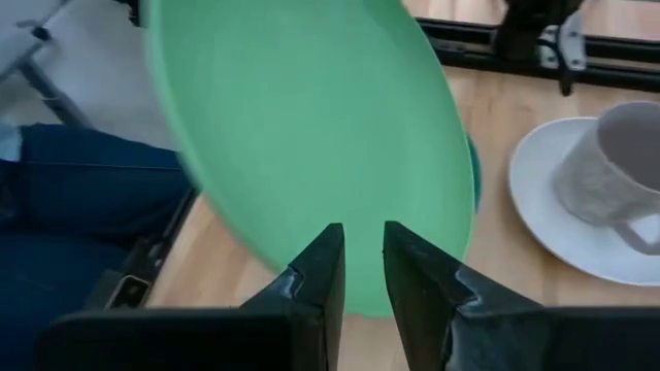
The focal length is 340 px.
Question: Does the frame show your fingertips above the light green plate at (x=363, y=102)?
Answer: no

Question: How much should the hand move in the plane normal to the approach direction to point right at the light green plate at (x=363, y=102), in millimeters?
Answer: 12 millimeters to the right; 25 millimeters up

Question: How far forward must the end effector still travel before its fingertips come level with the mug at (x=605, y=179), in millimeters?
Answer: around 201 millimeters

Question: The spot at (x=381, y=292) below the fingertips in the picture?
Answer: yes

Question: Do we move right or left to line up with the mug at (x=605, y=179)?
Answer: right

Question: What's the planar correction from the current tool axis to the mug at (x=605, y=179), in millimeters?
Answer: 247 millimeters to the right; 51 millimeters down

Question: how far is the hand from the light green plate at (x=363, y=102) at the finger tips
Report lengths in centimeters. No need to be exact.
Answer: around 16 centimeters

